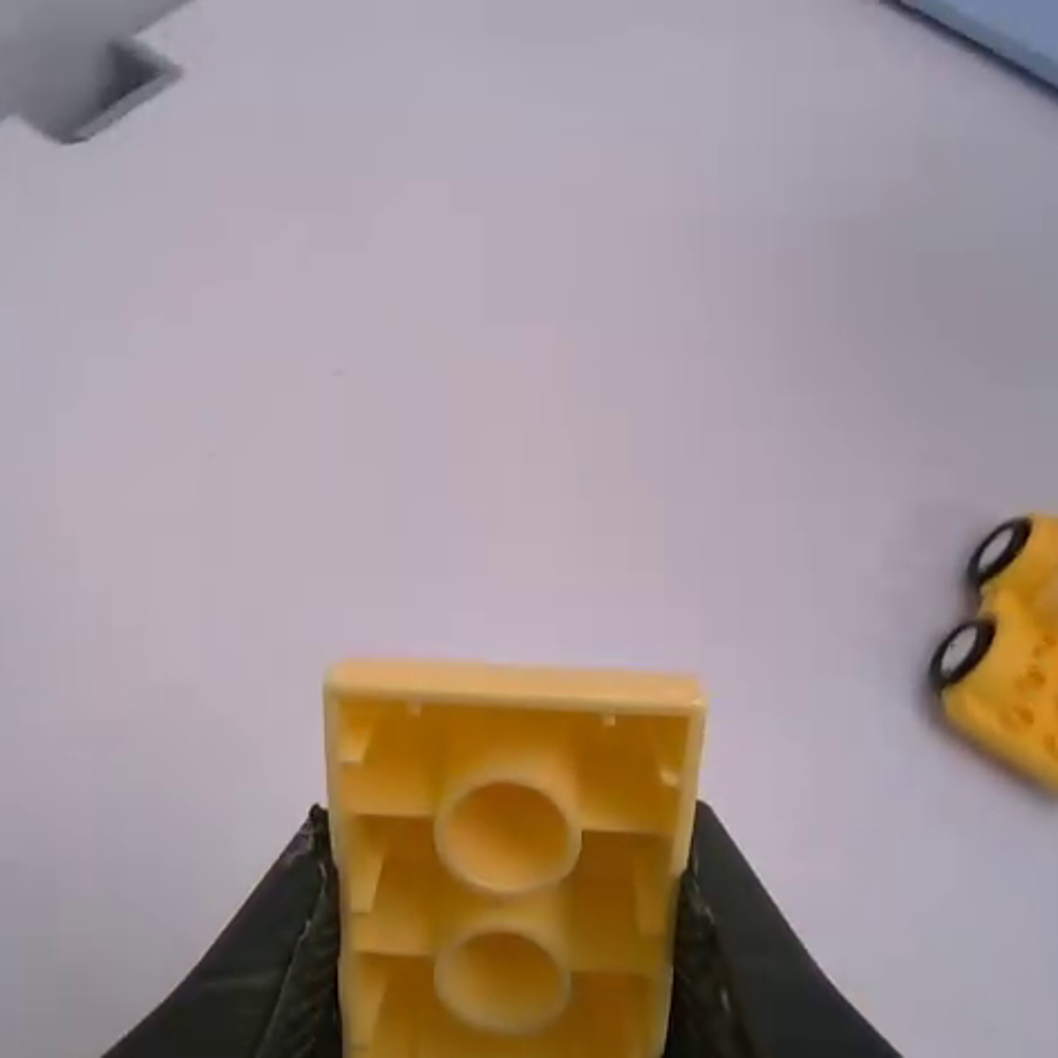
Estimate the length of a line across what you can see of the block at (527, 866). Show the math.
Actual size ≈ 3.1 cm
Edge pixels: (338, 866), (683, 866)
Apparent size = 683 − 338 = 345 px
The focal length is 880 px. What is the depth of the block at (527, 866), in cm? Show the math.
Depth = focal length × actual size / apparent size = 880 × 3.1 / 345 = 7.9 cm
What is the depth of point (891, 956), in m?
0.25
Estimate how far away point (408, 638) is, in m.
0.27
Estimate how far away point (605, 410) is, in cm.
32.4
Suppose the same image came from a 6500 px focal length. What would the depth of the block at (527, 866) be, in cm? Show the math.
Depth = focal length × actual size / apparent size = 6500 × 3.1 / 345 = 58.4 cm
